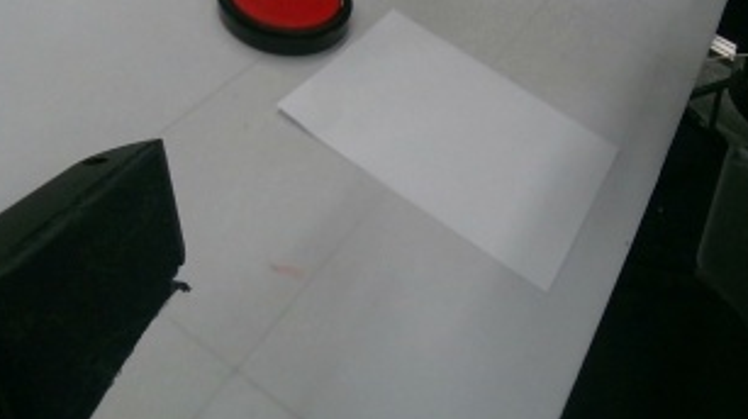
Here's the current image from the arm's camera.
Operator: What is the longest dimension of the paper (millimeters)? Digits only.
Robot: 147
Operator: please estimate depth for the paper
In millimeters, please. Digits only.
Robot: 263
